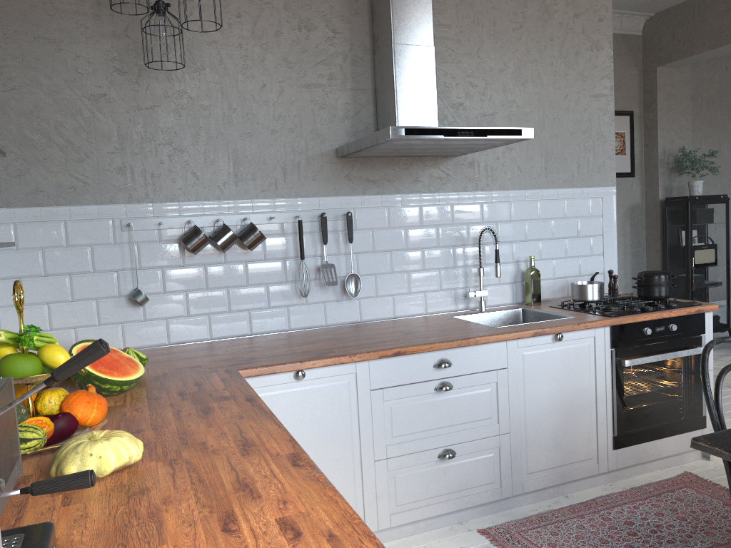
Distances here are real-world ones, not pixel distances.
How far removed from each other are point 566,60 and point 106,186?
105 inches

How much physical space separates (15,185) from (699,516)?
331 cm

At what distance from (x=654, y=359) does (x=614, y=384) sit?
0.81ft

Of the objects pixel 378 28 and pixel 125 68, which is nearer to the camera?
pixel 125 68

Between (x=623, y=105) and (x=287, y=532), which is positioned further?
(x=623, y=105)

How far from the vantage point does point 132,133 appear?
2.88 meters

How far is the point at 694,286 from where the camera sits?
6.14 metres

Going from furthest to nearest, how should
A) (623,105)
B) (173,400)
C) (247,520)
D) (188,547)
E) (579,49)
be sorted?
(623,105), (579,49), (173,400), (247,520), (188,547)

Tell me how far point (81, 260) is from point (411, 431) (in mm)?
1627

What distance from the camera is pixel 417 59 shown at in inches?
124

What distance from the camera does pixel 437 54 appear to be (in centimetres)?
345

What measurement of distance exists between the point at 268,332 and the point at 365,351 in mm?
761

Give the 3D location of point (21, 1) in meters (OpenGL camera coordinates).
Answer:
(-1.57, 1.15, -2.68)

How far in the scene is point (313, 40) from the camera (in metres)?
3.18

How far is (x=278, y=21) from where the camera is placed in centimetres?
310

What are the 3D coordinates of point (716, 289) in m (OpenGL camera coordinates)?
(3.20, -0.15, -6.26)

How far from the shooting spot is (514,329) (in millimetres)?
2887

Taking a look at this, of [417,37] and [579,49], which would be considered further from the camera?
[579,49]

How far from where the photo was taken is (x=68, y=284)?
2776 millimetres

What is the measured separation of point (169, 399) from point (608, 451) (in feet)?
7.04

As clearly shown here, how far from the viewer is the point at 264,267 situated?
3.10m

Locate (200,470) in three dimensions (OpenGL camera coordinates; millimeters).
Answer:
(-422, -431, -1384)

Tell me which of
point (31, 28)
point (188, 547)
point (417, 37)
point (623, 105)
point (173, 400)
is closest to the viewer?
point (188, 547)
